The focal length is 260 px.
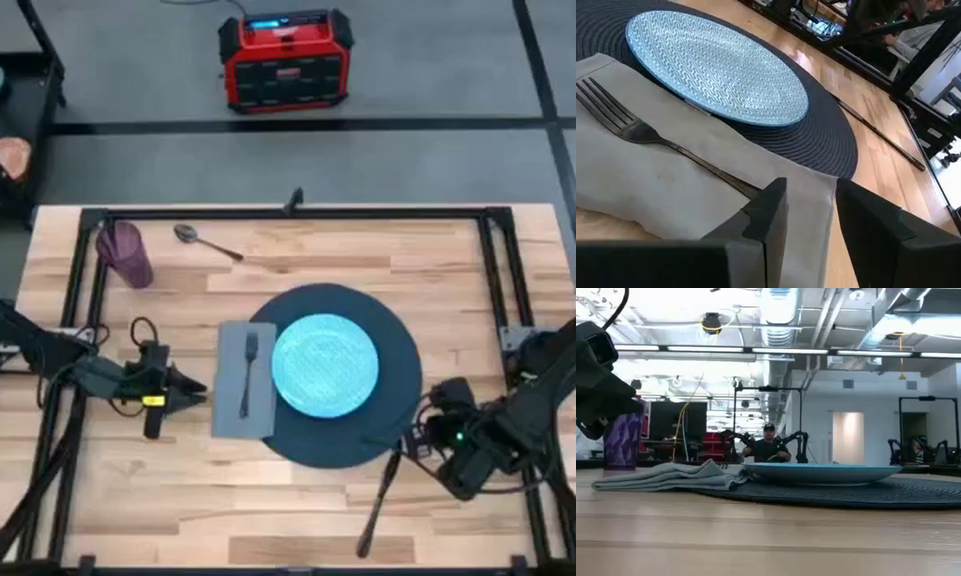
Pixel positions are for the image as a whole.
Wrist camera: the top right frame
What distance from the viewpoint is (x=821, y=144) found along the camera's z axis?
0.311 metres

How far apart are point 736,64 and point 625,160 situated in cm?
20.3

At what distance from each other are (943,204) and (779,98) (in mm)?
281

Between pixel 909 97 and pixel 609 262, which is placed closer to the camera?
pixel 609 262

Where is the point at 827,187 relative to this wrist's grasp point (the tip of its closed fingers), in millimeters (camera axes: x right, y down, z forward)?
(37, 22, 139)

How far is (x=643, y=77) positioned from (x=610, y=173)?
99mm

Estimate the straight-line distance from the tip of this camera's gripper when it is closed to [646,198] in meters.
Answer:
0.113

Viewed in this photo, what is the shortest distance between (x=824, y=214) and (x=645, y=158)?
0.485ft

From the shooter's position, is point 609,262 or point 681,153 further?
point 681,153

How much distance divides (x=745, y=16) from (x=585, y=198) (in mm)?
494

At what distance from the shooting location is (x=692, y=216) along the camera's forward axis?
17.2 centimetres

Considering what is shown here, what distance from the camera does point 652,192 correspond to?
17.2 cm

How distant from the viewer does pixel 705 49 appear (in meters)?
0.328

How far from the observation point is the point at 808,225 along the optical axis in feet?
0.684

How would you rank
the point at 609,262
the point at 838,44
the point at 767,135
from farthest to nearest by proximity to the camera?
the point at 838,44 → the point at 767,135 → the point at 609,262

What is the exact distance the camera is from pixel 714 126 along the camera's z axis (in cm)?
23.2

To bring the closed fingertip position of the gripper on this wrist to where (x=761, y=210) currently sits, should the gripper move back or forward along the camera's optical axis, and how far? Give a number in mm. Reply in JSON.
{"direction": "back", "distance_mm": 34}

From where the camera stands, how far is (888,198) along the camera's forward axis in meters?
0.298

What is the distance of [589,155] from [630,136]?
3.0cm

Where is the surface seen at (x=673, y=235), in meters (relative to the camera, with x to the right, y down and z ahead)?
(-0.056, 0.055, 0.159)

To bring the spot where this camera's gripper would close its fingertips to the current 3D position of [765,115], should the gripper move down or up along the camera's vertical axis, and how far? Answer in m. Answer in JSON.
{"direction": "up", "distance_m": 0.050}

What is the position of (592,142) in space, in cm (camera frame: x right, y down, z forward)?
(-11.3, -0.1, 17.7)

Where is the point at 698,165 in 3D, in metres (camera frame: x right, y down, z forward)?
(-0.052, 0.017, 0.201)

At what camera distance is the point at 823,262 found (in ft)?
0.616

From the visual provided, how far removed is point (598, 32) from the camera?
0.273 meters

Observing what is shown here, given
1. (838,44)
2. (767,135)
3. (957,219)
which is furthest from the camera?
(838,44)

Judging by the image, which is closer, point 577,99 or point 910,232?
point 910,232
